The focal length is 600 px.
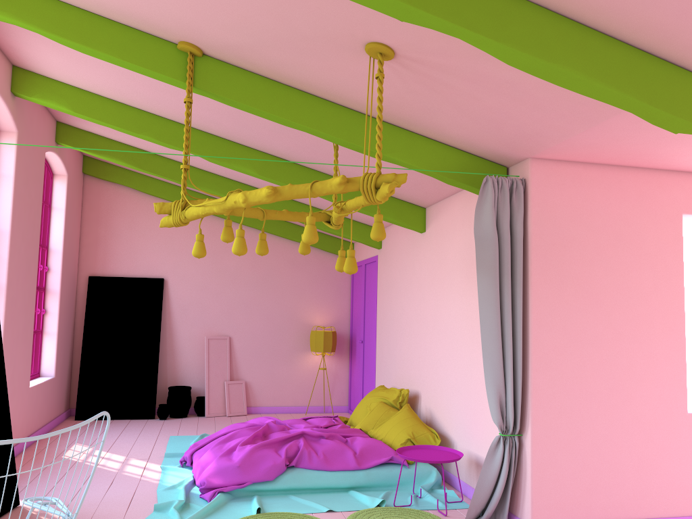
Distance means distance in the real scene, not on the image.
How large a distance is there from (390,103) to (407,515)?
330cm

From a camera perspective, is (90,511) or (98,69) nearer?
(90,511)

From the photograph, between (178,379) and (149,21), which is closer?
(149,21)

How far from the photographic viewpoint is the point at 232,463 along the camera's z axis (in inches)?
215

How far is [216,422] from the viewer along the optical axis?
30.0ft

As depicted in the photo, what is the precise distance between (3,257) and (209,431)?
11.9ft

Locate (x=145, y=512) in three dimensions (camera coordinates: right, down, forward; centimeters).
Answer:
(-165, 202, 493)

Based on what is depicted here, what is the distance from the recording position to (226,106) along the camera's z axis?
5551 millimetres

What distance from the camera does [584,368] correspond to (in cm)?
471

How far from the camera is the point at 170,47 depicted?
4.51 meters

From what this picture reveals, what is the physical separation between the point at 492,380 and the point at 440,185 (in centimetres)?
220

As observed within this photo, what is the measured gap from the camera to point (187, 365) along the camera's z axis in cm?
982

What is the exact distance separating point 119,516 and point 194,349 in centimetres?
514

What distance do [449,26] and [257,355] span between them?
797 centimetres

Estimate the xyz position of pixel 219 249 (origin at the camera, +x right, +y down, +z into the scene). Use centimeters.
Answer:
(-212, -28, 1008)

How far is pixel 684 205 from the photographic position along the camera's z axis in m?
5.03

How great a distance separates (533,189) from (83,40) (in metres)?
3.57

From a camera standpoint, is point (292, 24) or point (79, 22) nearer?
point (292, 24)

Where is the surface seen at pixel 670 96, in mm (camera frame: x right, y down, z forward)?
(1651, -865, 3047)

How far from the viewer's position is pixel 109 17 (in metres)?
4.41

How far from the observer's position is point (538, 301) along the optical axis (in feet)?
15.3

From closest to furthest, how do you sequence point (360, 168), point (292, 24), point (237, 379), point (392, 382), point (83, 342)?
1. point (292, 24)
2. point (360, 168)
3. point (392, 382)
4. point (83, 342)
5. point (237, 379)

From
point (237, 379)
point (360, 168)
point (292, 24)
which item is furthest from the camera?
point (237, 379)
